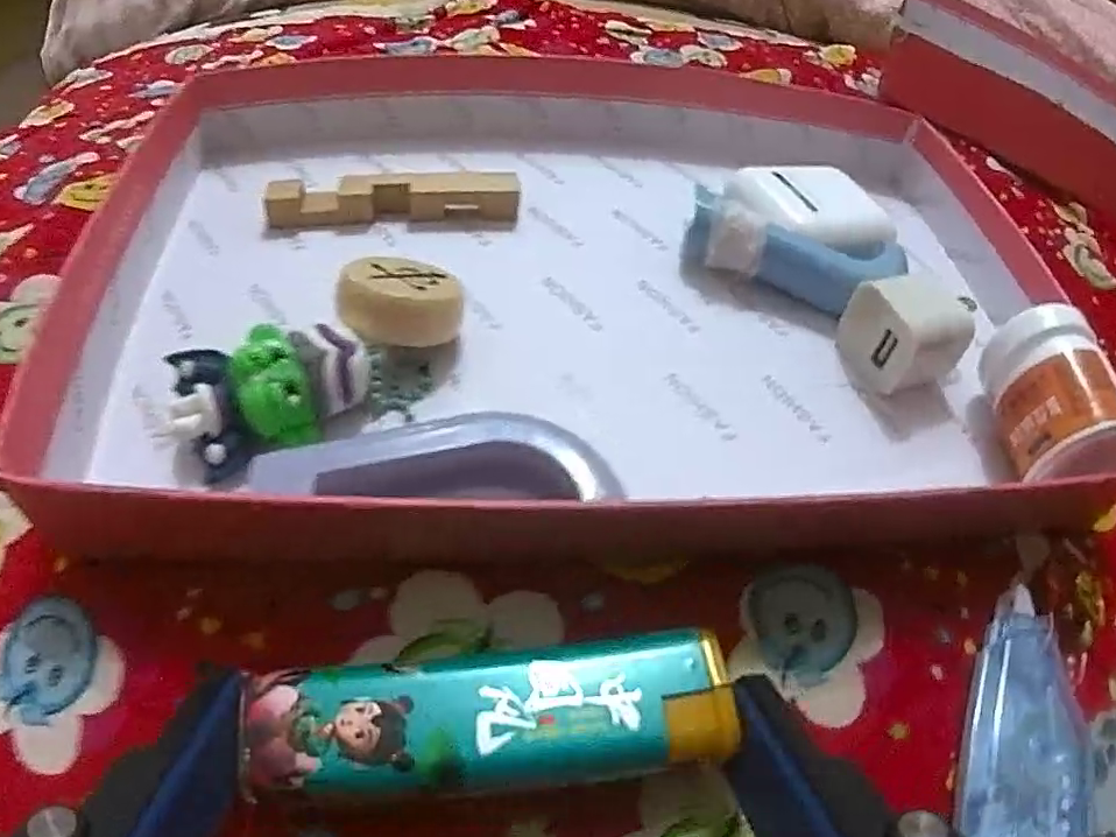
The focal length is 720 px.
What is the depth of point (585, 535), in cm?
12.8
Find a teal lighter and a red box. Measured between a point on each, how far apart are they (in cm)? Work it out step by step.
Teal lighter: at (489, 726), depth ≈ 10.6 cm
Red box: at (571, 519), depth ≈ 12.1 cm
Offset across the image ≈ 3.4 cm
Depth offset = 12.1 − 10.6 = 1.5 cm
Total distance = √(offset across the image² + depth offset²) = √(3.4² + 1.5²) = 3.7 cm
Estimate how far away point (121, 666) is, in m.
0.128
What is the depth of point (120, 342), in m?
0.171
